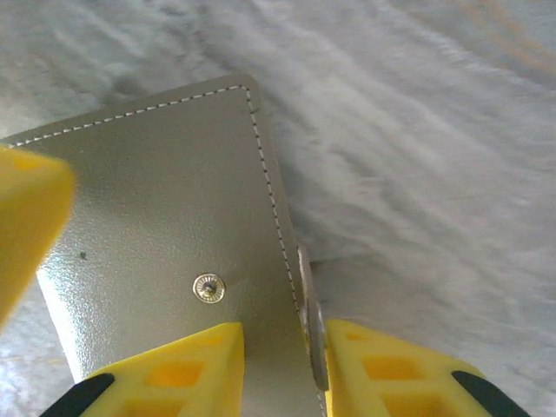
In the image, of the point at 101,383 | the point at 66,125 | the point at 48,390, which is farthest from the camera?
the point at 48,390

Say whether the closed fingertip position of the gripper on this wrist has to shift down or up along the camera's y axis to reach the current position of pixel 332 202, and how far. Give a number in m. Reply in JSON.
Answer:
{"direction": "up", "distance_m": 0.037}

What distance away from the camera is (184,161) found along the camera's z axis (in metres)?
0.08

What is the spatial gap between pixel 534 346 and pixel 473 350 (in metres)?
0.01

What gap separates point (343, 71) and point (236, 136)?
34 mm

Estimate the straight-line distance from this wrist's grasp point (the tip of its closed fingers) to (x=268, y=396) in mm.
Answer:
19

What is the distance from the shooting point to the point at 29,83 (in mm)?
112

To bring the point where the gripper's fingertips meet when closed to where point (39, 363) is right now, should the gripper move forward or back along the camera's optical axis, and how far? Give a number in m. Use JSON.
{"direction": "forward", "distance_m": 0.043}

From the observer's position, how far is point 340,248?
0.10m

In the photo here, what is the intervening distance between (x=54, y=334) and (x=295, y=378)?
9.9 cm

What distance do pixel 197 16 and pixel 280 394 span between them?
0.361 feet

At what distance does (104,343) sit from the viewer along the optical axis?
98 millimetres

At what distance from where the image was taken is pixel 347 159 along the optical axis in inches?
3.71

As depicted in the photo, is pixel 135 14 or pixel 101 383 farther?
pixel 135 14

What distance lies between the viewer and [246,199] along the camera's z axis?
8.5 cm

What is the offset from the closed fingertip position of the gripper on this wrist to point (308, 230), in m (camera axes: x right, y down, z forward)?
(0.008, -0.029, 0.007)

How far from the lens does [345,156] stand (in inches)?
3.72

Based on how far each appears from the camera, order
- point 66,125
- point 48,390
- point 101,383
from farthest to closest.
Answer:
point 48,390 → point 66,125 → point 101,383

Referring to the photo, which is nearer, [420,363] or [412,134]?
[420,363]

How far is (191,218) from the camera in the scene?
0.09 metres

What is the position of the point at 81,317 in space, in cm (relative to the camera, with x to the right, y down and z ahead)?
(-5.7, 3.1, 9.7)

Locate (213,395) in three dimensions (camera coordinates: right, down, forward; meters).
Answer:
(-0.012, 0.033, 0.059)

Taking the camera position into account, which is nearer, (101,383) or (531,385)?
(101,383)

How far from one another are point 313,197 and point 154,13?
0.233 ft

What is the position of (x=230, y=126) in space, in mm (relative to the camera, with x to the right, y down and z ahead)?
(-12, -20, 82)

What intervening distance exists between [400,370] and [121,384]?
0.182 ft

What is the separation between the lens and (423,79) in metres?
0.09
